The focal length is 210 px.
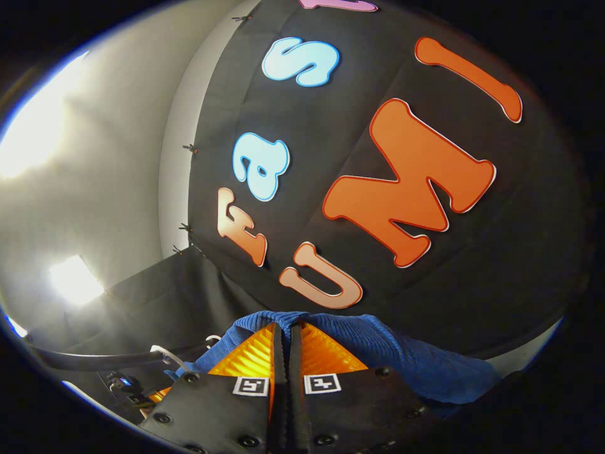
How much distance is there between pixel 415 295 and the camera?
1.678 ft

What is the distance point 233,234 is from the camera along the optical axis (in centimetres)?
79.6

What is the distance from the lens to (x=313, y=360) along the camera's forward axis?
3.30 inches

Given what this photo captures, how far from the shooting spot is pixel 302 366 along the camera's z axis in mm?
79

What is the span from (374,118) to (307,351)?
0.475m

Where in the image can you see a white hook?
[166, 354]

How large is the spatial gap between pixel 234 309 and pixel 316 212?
0.737 m

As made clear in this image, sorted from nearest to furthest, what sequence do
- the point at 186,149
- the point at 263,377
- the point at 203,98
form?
the point at 263,377, the point at 203,98, the point at 186,149

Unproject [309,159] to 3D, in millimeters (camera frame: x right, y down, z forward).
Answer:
(20, -202, 511)

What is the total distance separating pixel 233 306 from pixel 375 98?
1.104 m

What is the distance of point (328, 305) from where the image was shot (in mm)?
700

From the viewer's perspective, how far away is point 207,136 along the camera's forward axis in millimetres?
716

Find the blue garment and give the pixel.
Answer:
(381,353)

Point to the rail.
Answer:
[97,360]

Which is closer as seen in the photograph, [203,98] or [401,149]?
[401,149]

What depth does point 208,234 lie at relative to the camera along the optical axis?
914mm

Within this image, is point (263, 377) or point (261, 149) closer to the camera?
point (263, 377)

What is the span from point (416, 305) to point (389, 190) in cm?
41.2

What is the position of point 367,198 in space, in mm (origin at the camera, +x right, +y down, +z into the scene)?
(155, -76, 466)

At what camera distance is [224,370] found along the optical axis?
69 millimetres
